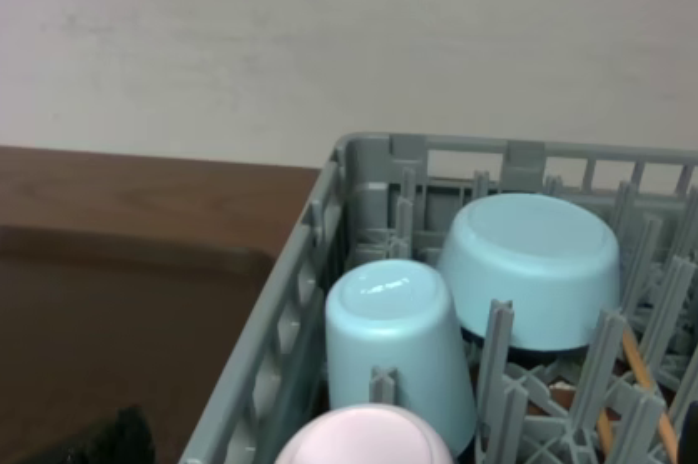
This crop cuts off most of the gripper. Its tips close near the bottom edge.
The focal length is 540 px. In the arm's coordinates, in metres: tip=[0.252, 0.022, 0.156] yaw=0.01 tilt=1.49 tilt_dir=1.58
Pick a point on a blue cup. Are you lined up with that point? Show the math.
Blue cup: at (393, 317)
Going straight down, the gripper lands: below the picture
Offset right in the picture ≈ -0.005 m
Offset up in the picture ≈ 0.117 m
Picture right, in the arm's axes = (cos(yaw), sin(yaw)) = (cos(0.01), sin(0.01)) = (1.000, 0.010)
Picture up, in the arm's axes = (-sin(yaw), cos(yaw)) = (-0.010, 1.000)
Move = offset right × picture right + offset up × picture up = -0.005 × (1.000, 0.010) + 0.117 × (-0.010, 1.000) = (-0.006, 0.117) m
Target = tip + move = (0.252, 0.022) + (-0.006, 0.117) = (0.246, 0.139) m
Length of the move = √((-0.006)² + 0.117²) = 0.117 m
Lined up (within 0.02 m)? 0.117 ≥ 0.02, so no
